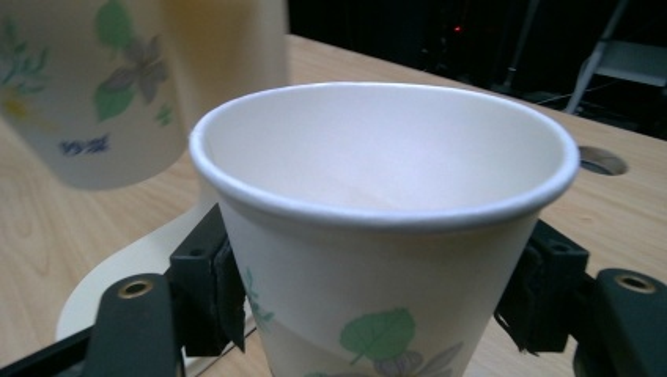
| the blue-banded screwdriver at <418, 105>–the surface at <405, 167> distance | no blue-banded screwdriver in this image |
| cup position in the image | <386, 236> |
